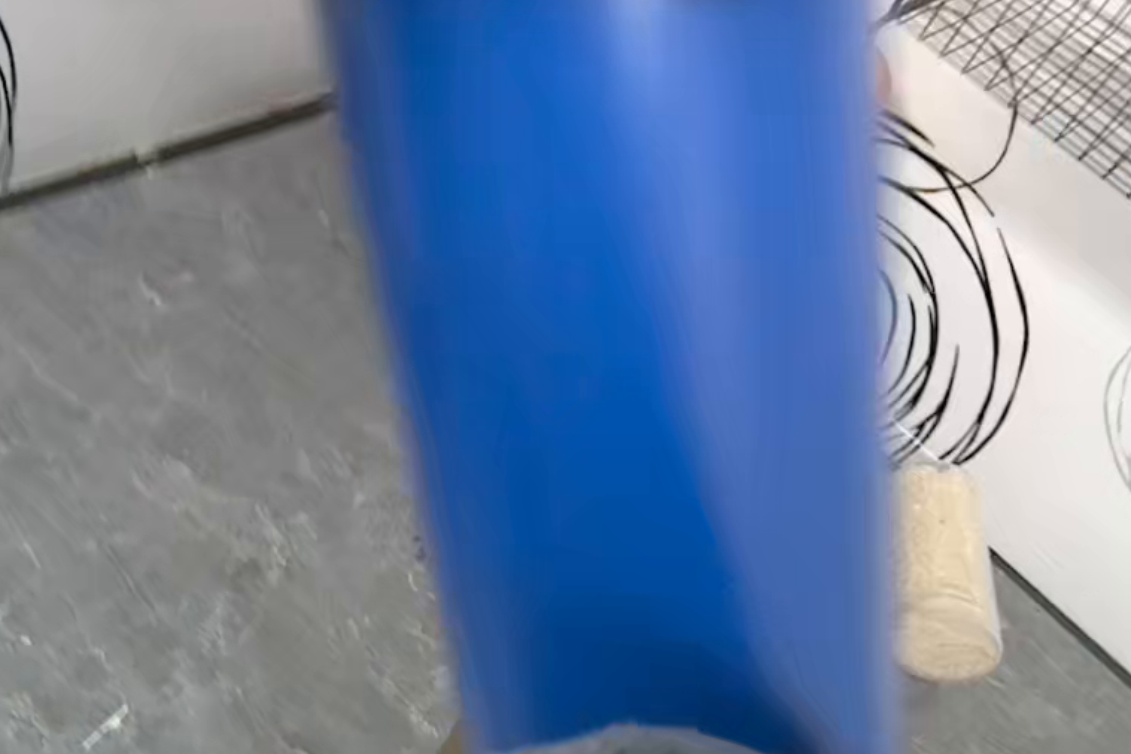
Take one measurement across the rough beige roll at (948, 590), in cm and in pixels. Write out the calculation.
True size ≈ 13.1 cm
Edges: (947, 468), (949, 679)
Size in the image = √((949 − 947)² + (679 − 468)²) = 211 px
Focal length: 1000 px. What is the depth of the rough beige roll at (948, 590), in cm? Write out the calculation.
Distance = focal length × true size ÷ size in the image = 1000 × 13.1 ÷ 211 = 62.1 cm
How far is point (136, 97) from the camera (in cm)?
77.3
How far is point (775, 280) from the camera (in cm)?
9.7
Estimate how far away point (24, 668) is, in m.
0.486
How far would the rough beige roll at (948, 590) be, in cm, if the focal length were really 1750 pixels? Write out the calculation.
Distance = focal length × true size ÷ size in the image = 1750 × 13.1 ÷ 211 = 108.6 cm
